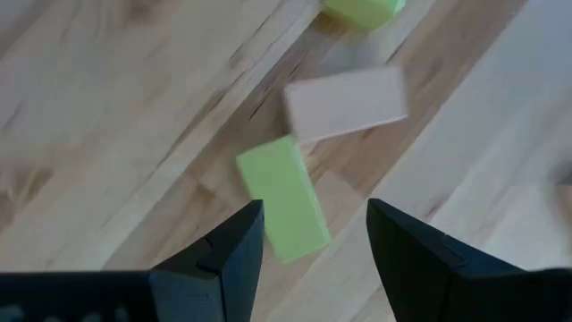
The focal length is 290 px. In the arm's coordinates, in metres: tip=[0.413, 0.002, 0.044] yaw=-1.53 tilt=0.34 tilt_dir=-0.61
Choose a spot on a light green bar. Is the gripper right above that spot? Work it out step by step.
Light green bar: at (281, 197)
Spot straight below the gripper: (292, 189)
Error right in the image ≈ -0.006 m
Error up in the image ≈ -0.005 m
Image right, in the arm's axes = (cos(yaw), sin(yaw)) = (cos(-1.53), sin(-1.53)) = (0.041, -0.999)
Image up, in the arm's axes = (-sin(yaw), cos(yaw)) = (0.999, 0.041)
Move = error right * image right + error up * image up = -0.006 * (0.041, -0.999) + (-0.005) * (0.999, 0.041) = (-0.005, 0.006) m
Goal = tip + move = (0.413, 0.002) + (-0.005, 0.006) = (0.408, 0.008) m
Distance to move = sqrt((-0.005)^2 + 0.006^2) = 0.008 m
Lined up (within 0.02 m)? 0.008 < 0.02, so yes
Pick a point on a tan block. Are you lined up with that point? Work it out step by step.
Tan block: at (347, 102)
Spot straight below the gripper: (292, 189)
Error right in the image ≈ 0.029 m
Error up in the image ≈ 0.046 m
Image right, in the arm's axes = (cos(yaw), sin(yaw)) = (cos(-1.53), sin(-1.53)) = (0.041, -0.999)
Image up, in the arm's axes = (-sin(yaw), cos(yaw)) = (0.999, 0.041)
Move = error right * image right + error up * image up = 0.029 * (0.041, -0.999) + 0.046 * (0.999, 0.041) = (0.047, -0.027) m
Goal = tip + move = (0.413, 0.002) + (0.047, -0.027) = (0.460, -0.025) m
Distance to move = sqrt(0.047^2 + (-0.027)^2) = 0.054 m
Lined up (within 0.02 m)? 0.054 >= 0.02, so no
